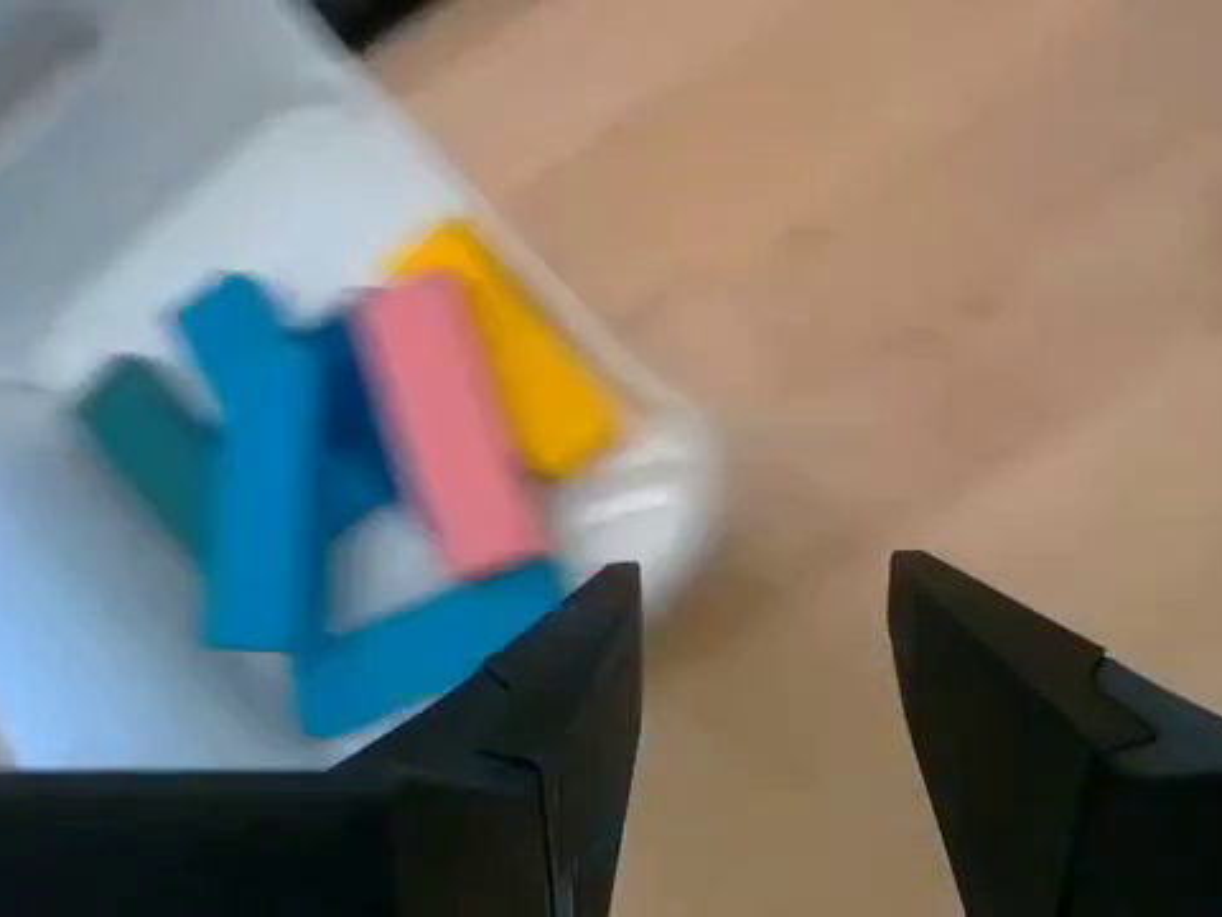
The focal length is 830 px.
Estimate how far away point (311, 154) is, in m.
0.25
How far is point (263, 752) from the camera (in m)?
0.21
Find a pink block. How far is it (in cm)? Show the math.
Pixel: (421, 355)
Opposite edges: (396, 286), (493, 568)
Span in the image = sqrt((493 - 396)^2 + (568 - 286)^2) = 298 px
True span: about 7.6 cm
Depth = focal length * true span / span in the image = 830 * 7.6 / 298 = 21.2 cm
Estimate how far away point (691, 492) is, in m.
0.23
